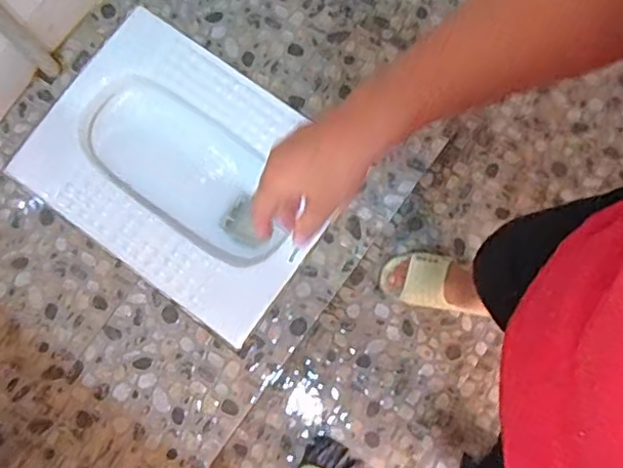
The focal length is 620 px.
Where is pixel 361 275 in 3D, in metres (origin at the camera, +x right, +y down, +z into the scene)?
(0.095, 0.083, 1.241)

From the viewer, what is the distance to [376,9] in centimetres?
134.3

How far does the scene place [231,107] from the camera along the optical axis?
1129mm

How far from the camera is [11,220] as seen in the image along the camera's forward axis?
1.090 meters

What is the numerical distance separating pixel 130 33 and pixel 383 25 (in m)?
0.534

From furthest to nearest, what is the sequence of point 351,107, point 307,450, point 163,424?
point 307,450 → point 163,424 → point 351,107

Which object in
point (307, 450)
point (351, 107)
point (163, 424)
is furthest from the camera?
point (307, 450)

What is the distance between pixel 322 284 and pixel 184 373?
11.15 inches

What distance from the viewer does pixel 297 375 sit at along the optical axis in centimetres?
120.5

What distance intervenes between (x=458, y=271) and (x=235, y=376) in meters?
0.472

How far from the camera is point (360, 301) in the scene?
1242 mm

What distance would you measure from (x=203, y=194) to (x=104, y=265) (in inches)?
9.87

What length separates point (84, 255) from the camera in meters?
1.084

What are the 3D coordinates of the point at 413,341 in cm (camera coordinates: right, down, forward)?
(19.3, 20.7, 122.8)

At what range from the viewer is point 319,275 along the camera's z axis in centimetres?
109.2

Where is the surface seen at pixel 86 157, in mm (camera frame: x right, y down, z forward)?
(-429, -146, 1141)

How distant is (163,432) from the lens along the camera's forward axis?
103.8 centimetres

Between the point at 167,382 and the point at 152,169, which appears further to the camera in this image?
the point at 152,169

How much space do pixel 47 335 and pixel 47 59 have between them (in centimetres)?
50.3

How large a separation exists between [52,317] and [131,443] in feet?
0.847

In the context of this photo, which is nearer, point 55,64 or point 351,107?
point 351,107

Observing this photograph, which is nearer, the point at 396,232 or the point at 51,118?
the point at 51,118

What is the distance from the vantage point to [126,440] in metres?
1.030
